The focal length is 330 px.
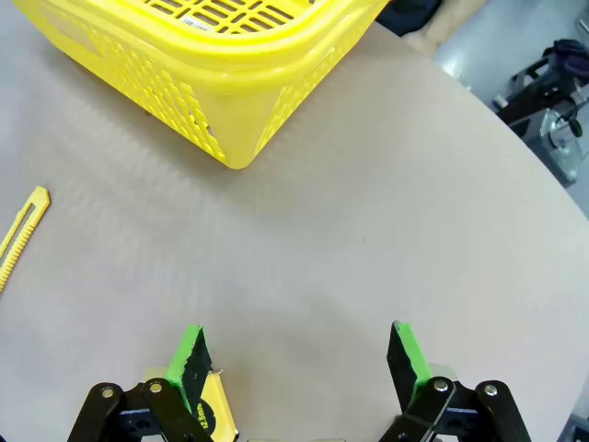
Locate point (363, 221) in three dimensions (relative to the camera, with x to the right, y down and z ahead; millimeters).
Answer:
(57, -6, 272)

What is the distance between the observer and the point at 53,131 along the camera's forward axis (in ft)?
0.816

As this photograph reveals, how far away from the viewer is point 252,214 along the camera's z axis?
0.260 metres

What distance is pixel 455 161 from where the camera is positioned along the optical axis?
11.67 inches

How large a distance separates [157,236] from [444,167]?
0.262m

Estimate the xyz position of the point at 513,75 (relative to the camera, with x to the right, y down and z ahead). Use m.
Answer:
(1.384, -0.977, 1.640)

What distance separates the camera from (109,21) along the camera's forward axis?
0.257 feet

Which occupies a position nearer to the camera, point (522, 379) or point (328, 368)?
point (328, 368)

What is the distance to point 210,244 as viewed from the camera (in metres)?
0.251

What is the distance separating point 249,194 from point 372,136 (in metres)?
0.122

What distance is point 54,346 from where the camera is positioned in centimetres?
21.6

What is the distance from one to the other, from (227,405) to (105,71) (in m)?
0.274

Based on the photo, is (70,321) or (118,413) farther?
(70,321)

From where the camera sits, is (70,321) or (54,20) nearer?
(54,20)

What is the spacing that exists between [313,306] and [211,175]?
0.431 feet

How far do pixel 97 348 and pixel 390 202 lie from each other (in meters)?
0.274

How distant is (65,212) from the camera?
23.8 cm

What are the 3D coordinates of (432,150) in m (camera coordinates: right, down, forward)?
(0.131, -0.075, 0.294)

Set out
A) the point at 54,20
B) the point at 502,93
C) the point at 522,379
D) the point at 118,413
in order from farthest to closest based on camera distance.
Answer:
the point at 502,93
the point at 522,379
the point at 54,20
the point at 118,413

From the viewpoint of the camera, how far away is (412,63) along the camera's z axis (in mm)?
313

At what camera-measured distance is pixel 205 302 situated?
24.3 centimetres

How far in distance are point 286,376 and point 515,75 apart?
7.469ft

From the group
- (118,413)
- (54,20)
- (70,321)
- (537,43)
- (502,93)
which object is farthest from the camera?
(537,43)
